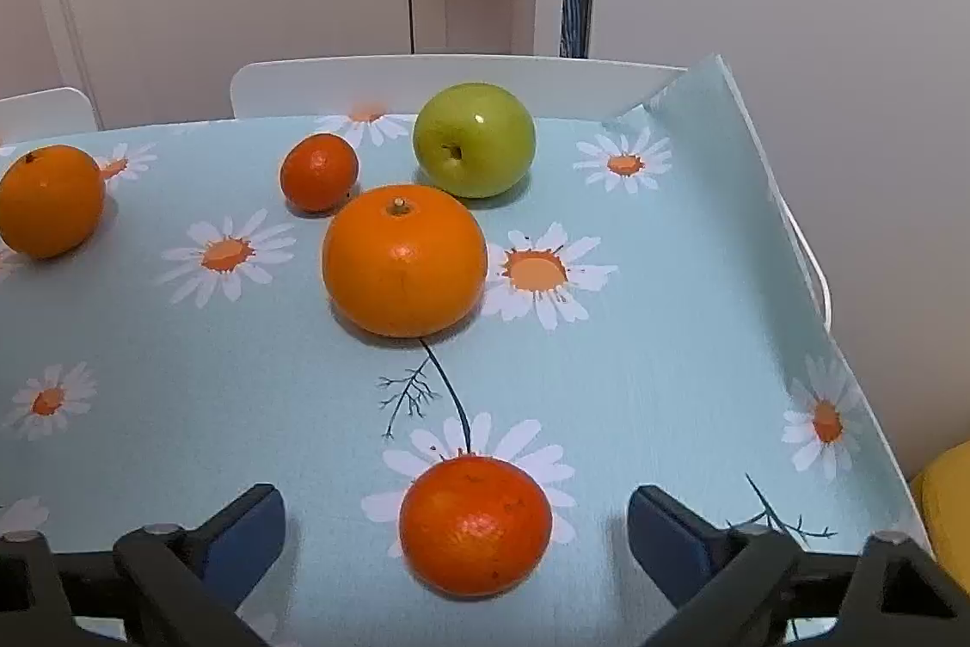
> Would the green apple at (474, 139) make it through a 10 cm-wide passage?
yes
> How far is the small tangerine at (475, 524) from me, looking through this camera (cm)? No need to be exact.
about 15 cm
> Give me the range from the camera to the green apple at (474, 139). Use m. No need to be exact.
about 0.27 m
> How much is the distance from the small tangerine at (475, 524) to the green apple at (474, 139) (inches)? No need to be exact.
about 7 in
